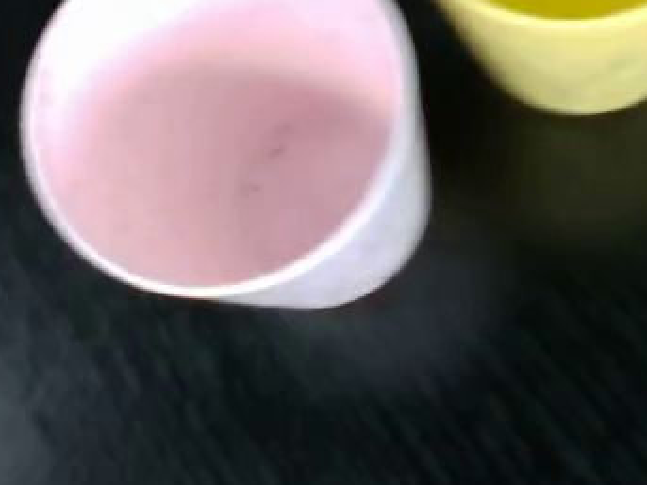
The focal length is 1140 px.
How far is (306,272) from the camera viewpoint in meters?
0.225

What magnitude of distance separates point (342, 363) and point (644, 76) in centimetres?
10.3

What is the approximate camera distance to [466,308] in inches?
11.30

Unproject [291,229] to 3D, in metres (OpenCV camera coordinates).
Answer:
(-0.008, -0.003, 0.300)

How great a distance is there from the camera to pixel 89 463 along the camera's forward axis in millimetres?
301

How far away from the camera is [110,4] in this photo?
0.793 ft

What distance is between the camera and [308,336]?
295mm

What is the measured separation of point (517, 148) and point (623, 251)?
3.8 cm

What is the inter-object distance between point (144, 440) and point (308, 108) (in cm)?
9.6

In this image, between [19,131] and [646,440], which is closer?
[646,440]

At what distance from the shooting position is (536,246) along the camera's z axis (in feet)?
0.940

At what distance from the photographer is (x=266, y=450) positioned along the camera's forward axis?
29.1 centimetres

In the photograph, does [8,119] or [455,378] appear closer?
[455,378]

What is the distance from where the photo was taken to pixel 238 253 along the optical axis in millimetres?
301

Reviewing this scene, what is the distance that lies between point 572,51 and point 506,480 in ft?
0.351

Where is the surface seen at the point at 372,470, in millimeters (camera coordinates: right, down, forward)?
(12, 56, 284)

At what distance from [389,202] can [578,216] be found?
73mm

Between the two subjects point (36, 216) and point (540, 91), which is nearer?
point (540, 91)

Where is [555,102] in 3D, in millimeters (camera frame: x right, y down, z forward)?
(58, -35, 281)

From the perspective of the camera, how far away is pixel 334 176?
299 millimetres
